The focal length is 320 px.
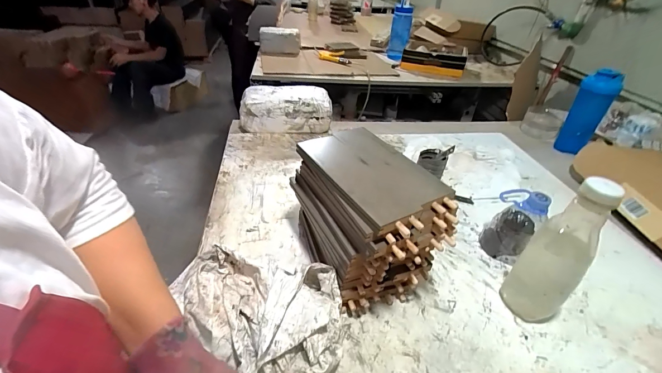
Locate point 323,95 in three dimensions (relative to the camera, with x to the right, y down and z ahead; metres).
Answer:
(-0.022, -0.266, 0.928)

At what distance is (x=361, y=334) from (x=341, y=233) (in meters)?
0.145

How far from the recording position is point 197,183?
2.483m

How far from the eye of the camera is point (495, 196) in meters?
0.708

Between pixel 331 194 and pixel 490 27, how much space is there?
1.578 metres

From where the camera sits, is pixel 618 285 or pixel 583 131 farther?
pixel 583 131

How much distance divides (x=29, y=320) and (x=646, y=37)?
1523mm

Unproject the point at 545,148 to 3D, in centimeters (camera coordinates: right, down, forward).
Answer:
(63.7, -11.4, 94.4)

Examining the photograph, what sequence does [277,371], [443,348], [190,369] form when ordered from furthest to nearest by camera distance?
[443,348]
[277,371]
[190,369]

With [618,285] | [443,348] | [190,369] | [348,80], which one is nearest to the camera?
[190,369]

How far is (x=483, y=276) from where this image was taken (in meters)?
0.533

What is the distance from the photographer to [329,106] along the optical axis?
90.8 cm

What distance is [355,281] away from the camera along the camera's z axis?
434mm

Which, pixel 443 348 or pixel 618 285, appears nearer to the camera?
pixel 443 348

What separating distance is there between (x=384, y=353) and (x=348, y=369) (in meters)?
0.054

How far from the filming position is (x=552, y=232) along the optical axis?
413mm

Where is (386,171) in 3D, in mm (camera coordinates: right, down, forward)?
(76, -20, 436)

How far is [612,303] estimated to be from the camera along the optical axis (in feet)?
1.661

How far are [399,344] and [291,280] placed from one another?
6.76 inches

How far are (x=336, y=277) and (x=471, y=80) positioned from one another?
4.497 feet

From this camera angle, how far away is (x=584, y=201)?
1.205 feet

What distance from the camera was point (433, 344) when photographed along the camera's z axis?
16.97 inches

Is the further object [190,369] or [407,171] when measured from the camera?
[407,171]
